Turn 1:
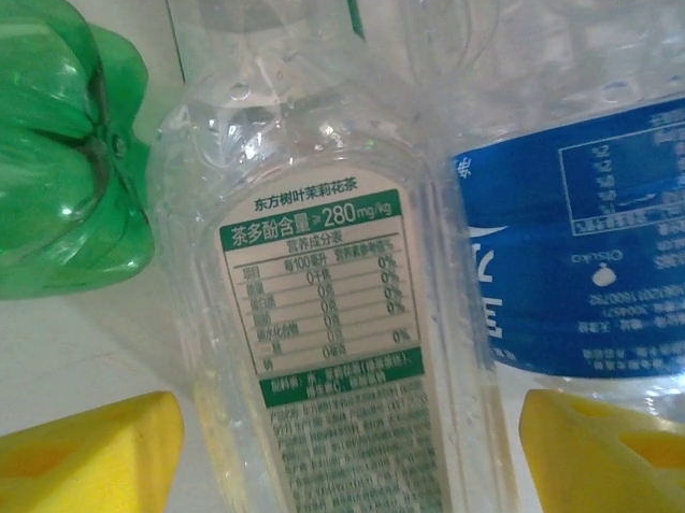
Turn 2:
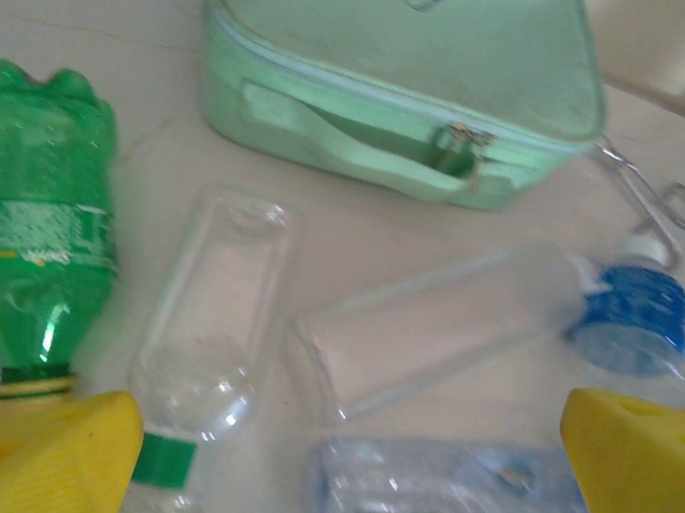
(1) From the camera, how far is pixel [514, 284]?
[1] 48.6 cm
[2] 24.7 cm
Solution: 2
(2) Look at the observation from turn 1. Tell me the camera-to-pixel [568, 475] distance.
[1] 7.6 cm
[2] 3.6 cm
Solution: 1
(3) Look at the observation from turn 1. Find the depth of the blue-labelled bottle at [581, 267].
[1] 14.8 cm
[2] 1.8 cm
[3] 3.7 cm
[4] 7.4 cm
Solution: 4
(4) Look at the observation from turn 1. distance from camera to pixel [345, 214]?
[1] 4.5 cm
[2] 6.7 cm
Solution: 2
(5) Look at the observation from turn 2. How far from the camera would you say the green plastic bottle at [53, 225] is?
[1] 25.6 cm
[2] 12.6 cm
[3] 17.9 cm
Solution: 3
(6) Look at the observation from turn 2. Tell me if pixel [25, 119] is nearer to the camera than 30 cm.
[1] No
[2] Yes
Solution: 2
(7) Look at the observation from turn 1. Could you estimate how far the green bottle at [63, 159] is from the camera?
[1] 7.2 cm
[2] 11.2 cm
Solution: 1
